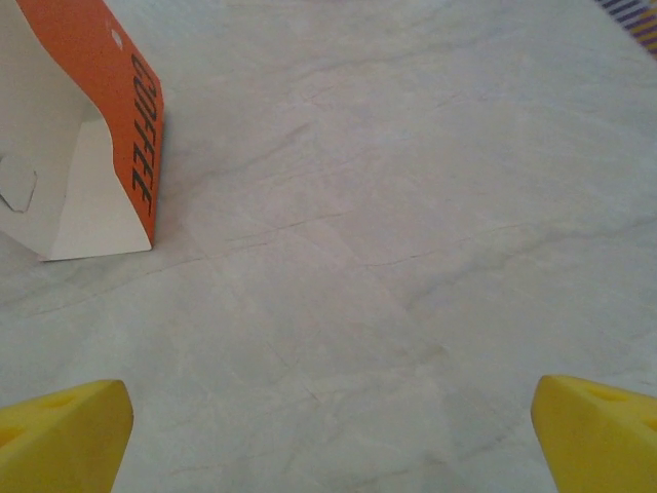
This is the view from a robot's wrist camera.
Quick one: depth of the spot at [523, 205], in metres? 0.207 metres
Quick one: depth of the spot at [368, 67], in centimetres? 27.3 centimetres
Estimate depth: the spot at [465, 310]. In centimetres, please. 17.7 centimetres
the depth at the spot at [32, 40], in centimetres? 21.7 centimetres
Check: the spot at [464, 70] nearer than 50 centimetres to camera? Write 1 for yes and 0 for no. 1
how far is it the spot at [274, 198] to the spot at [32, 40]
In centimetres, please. 15.8 centimetres
